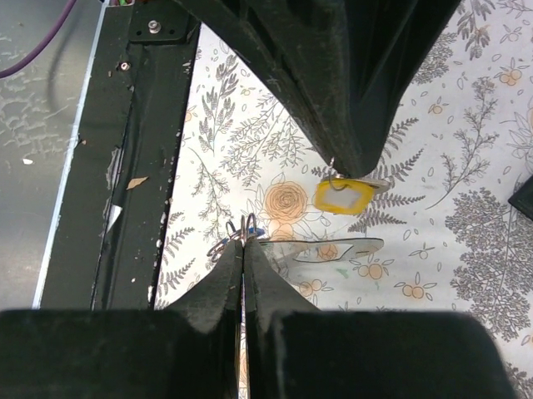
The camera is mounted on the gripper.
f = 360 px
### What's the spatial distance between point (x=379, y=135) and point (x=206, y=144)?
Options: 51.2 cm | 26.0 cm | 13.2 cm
26.0 cm

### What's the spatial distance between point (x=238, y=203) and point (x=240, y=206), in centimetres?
0.4 cm.

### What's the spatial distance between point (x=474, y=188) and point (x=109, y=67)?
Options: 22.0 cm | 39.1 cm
39.1 cm

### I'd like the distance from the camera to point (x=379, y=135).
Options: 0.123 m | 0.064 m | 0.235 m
0.123 m

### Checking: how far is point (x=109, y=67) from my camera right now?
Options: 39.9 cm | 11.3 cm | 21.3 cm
39.9 cm

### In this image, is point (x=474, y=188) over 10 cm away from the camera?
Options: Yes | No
Yes

